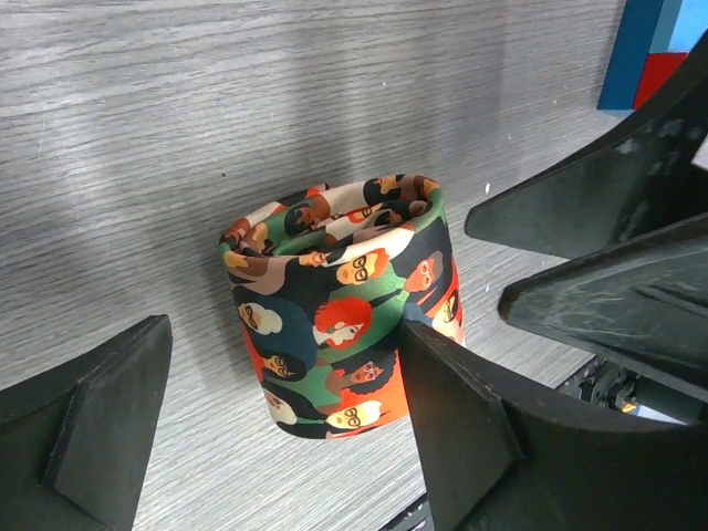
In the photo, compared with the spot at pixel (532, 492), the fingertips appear higher.
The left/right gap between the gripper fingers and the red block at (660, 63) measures 21.8 centimeters to the right.
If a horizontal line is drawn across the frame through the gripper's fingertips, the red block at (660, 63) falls above it.
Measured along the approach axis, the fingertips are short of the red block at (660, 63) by 18.3 centimeters.
